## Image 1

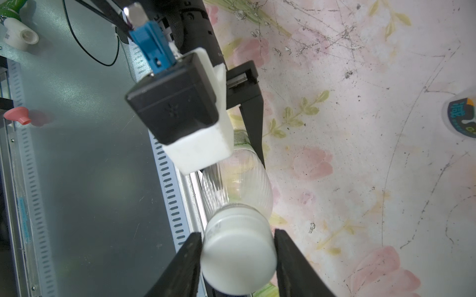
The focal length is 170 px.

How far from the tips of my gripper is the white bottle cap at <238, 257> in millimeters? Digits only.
15

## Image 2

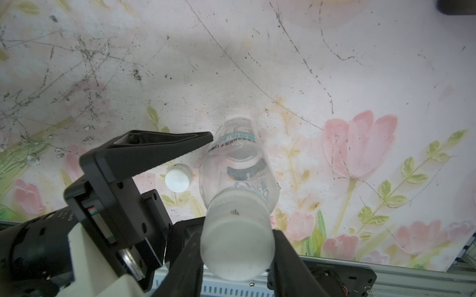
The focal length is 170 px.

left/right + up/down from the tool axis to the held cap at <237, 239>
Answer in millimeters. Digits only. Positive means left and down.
(0, -13)

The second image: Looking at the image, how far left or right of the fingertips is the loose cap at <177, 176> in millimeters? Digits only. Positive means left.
92

